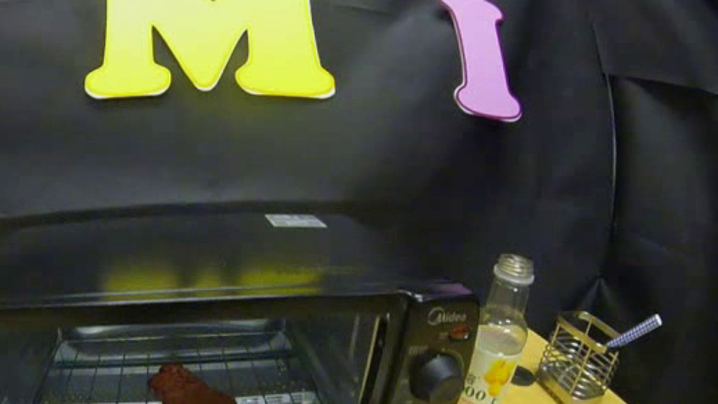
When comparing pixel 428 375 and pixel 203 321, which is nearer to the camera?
pixel 203 321

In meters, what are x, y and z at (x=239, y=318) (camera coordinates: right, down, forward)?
(-0.058, 0.064, 0.201)

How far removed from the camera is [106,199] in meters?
0.478

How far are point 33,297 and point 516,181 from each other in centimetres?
76.6

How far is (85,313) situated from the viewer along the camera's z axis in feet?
0.559

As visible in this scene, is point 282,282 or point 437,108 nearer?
point 282,282

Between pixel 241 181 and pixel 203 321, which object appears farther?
pixel 241 181

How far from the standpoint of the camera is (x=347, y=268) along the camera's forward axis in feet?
0.863

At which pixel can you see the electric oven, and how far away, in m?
[161,265], 0.230 m

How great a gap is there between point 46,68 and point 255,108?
10.85 inches

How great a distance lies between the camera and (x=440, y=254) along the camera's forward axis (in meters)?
0.722

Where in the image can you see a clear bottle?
(499, 342)

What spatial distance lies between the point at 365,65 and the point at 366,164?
0.169 meters

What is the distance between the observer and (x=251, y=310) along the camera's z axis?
20.4cm

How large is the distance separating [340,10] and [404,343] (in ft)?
1.906

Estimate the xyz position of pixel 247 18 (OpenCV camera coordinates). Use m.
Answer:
(-0.122, -0.297, 0.564)

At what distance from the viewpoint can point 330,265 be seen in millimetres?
263

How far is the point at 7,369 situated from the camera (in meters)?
0.200

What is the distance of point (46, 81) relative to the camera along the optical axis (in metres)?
0.443

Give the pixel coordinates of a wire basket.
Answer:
[578,360]
